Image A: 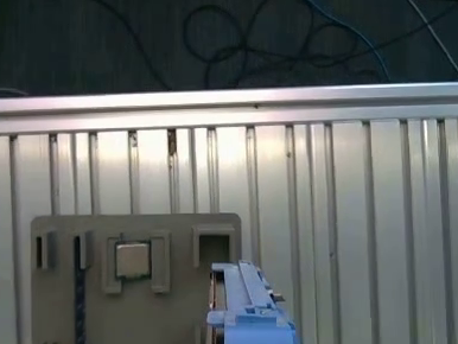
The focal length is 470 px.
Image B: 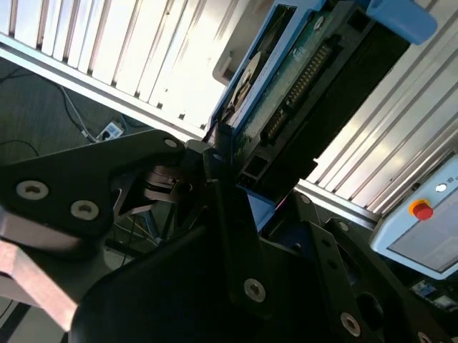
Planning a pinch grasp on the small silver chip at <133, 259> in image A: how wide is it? around 3.2 cm
